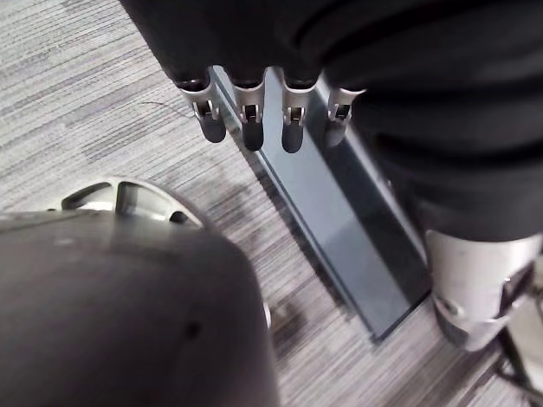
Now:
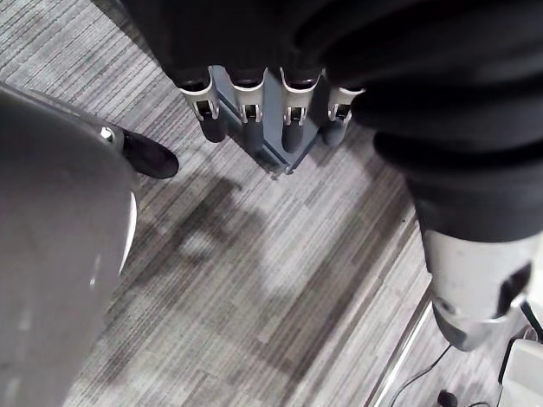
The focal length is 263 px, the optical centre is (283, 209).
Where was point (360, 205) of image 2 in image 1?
[424, 362]
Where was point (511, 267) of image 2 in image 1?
on the gripper
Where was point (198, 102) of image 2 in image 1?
on the gripper
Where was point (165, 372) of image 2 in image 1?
out of view
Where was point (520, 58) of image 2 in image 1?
on the gripper
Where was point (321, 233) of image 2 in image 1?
[382, 383]
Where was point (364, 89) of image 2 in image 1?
on the gripper
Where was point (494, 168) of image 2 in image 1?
on the gripper
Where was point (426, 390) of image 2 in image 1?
out of view
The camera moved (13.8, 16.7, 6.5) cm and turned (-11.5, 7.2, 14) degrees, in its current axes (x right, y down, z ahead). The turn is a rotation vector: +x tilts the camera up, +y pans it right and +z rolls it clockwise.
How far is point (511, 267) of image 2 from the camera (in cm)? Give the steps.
Match in image 1: it moves with the camera, so can't triangulate
Estimated depth ≈ 8.4 cm
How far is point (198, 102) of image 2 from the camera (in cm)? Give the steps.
Match in image 1: it moves with the camera, so can't triangulate
Estimated depth ≈ 13.2 cm
